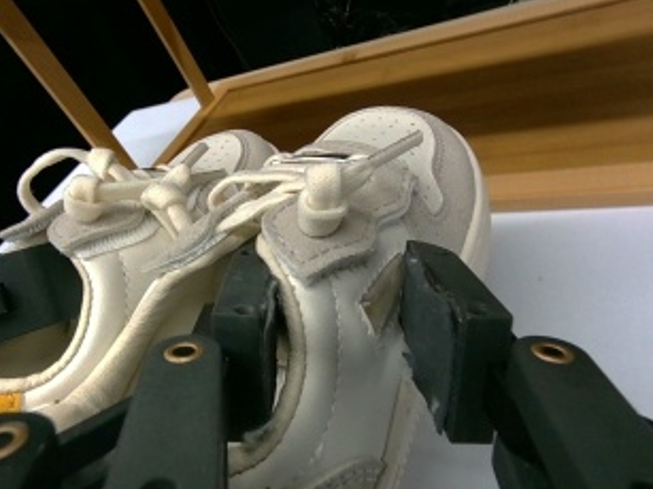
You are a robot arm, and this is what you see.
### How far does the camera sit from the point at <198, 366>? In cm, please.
7 cm

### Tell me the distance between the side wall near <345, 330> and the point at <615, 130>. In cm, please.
23 cm

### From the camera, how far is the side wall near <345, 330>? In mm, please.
90 mm

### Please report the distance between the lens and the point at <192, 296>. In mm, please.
107 mm

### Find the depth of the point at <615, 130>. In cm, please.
25 cm

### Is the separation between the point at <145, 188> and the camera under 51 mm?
No

